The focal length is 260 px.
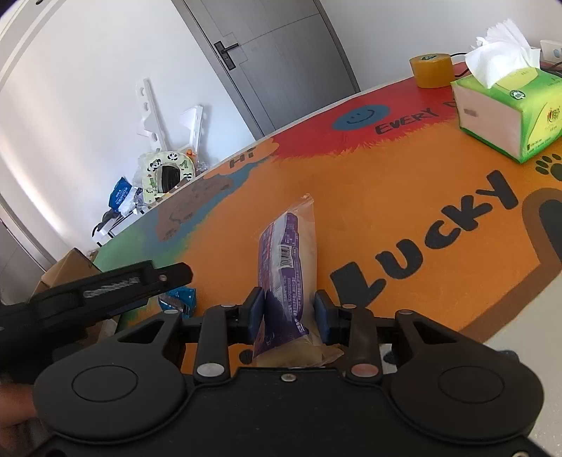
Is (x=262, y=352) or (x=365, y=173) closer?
(x=262, y=352)

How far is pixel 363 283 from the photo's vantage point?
16.7cm

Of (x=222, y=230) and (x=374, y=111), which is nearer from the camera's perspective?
(x=222, y=230)

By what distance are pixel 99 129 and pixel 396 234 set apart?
2.155 metres

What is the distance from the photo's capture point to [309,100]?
171.2cm

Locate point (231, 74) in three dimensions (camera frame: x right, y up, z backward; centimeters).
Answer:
(-38.1, 106.1, -150.9)

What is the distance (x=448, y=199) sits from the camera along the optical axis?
0.588 feet

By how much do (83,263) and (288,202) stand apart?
251 millimetres

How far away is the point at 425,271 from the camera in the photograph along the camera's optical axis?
15.0 cm

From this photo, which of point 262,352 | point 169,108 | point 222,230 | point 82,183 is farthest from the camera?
point 82,183

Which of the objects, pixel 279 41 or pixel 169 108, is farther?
pixel 169 108

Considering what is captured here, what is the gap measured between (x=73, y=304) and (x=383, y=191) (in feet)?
0.799

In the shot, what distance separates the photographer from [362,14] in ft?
3.167

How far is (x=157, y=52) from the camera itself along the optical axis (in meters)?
1.298

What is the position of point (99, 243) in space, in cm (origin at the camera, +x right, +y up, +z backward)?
(-163.7, -9.1, -185.8)

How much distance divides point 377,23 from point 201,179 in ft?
3.812

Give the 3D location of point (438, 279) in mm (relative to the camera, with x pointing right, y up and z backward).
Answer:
(92, -29, -141)

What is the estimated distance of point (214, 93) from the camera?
1.566m

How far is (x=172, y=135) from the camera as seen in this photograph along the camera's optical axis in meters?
1.655

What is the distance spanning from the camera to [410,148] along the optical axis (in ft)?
0.821

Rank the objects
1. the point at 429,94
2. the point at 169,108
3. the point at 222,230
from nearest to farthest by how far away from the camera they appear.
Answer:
1. the point at 222,230
2. the point at 429,94
3. the point at 169,108

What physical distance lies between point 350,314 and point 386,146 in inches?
9.40

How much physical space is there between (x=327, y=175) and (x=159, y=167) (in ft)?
4.992
